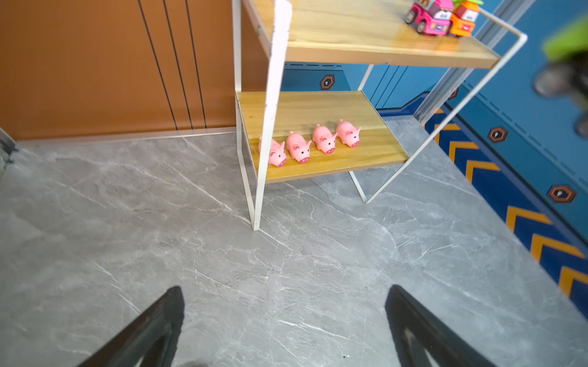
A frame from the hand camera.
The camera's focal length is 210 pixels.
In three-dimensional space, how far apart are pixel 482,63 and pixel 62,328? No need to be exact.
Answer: 64 cm
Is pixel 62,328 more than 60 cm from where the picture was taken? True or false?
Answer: false
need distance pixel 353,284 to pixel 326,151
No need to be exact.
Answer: Roughly 25 cm.
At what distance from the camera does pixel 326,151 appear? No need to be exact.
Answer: I'd say 34 cm.
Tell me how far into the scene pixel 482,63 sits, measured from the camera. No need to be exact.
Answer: Pixel 482,63 sits about 24 cm away.
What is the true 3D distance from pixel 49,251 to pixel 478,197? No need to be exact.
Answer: About 99 cm, straight-line.
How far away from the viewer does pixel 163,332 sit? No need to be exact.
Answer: Depth: 8 cm.
